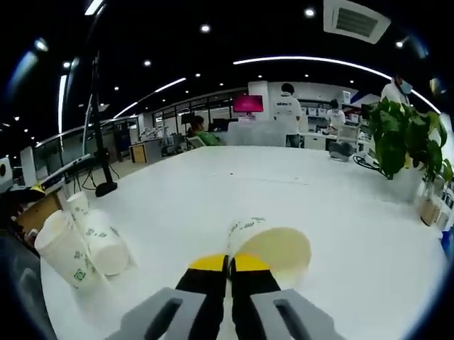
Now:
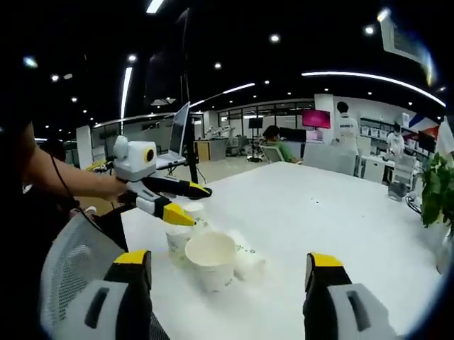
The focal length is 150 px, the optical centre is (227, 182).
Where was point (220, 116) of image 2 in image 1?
[154, 117]
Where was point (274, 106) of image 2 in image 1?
[207, 100]
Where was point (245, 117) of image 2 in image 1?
[178, 115]
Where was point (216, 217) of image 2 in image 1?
[110, 209]
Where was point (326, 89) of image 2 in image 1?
[260, 76]
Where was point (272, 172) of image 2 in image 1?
[190, 156]
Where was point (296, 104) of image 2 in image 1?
[229, 95]
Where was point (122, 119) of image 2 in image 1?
[60, 133]
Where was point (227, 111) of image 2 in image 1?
[161, 111]
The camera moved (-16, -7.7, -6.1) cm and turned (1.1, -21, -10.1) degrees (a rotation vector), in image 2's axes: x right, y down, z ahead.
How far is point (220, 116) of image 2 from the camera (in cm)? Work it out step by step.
Match in image 1: (154, 117)
Lens distortion: too large to triangulate
Estimated depth: about 562.1 cm
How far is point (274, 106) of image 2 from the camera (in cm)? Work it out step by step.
Match in image 1: (207, 100)
Lens distortion: too large to triangulate
Estimated depth: about 494.9 cm
